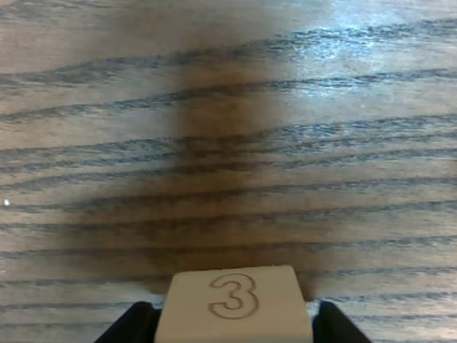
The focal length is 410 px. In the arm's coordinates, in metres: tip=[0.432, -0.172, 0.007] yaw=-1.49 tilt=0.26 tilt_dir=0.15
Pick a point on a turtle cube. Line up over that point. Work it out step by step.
Turtle cube: at (235, 336)
Where the gripper would land: (219, 325)
Gap right in the picture ≈ 0.004 m
Gap up in the picture ≈ 0.009 m (measured in the arm's xy plane; from this camera angle, the point appears below the landing spot)
Picture right, in the arm's axes = (cos(yaw), sin(yaw)) = (cos(-1.49), sin(-1.49)) = (0.081, -0.997)
Picture up, in the arm's axes = (-sin(yaw), cos(yaw)) = (0.997, 0.081)
Move = gap right · picture right + gap up · picture up = 0.004 · (0.081, -0.997) + 0.009 · (0.997, 0.081) = (0.009, -0.003) m
Goal = tip + move = (0.432, -0.172) + (0.009, -0.003) = (0.441, -0.175) m
Distance to move = √(0.009² + (-0.003)²) = 0.009 m
Lined up before the move (within 0.02 m)? 0.009 < 0.02, so yes
